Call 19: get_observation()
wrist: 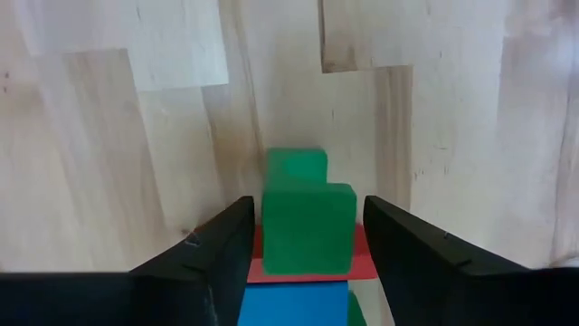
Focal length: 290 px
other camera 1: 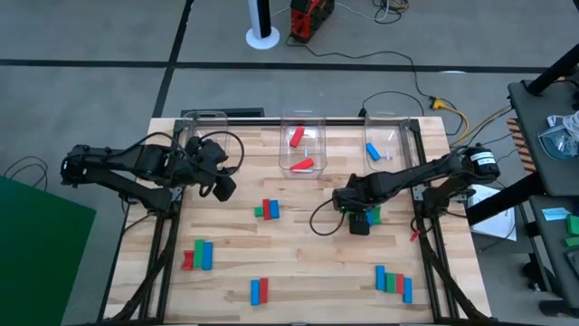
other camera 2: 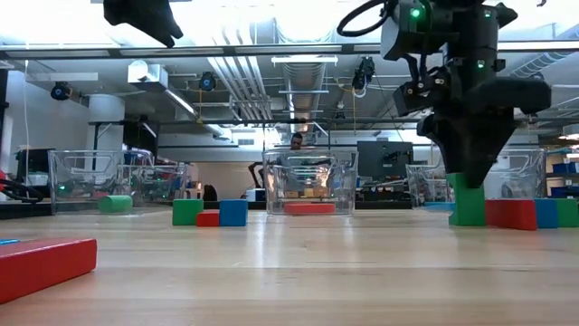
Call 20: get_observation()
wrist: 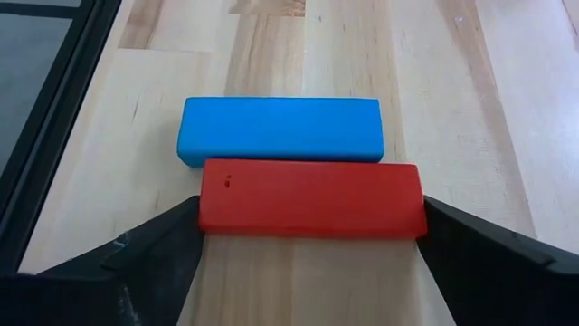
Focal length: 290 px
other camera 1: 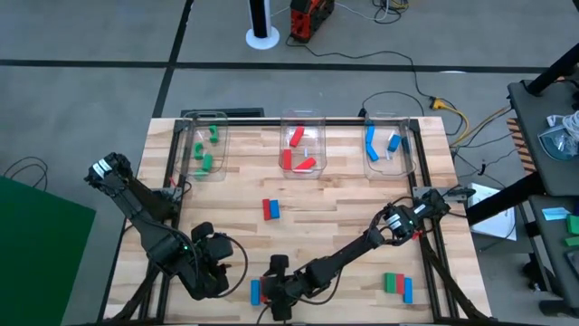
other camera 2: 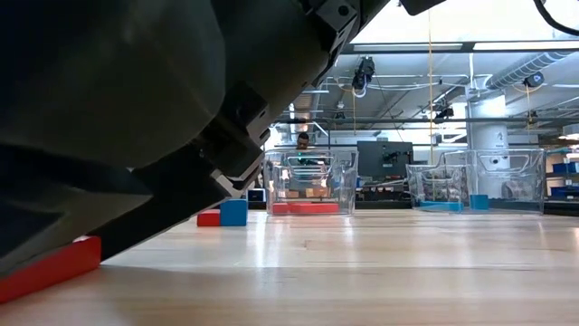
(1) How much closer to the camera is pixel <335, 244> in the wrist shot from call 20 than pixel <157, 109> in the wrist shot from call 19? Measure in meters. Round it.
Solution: 0.04 m.
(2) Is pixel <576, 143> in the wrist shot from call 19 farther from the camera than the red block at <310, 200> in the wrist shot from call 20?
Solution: Yes.
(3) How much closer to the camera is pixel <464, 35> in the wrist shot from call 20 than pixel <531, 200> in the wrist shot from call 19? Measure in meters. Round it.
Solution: 0.03 m.
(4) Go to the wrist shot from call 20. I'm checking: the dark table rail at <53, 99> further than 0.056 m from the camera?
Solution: Yes.
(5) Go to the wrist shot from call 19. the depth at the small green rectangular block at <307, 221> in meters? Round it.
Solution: 0.09 m.
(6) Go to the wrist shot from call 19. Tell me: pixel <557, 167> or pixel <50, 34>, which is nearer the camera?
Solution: Pixel <50, 34>.
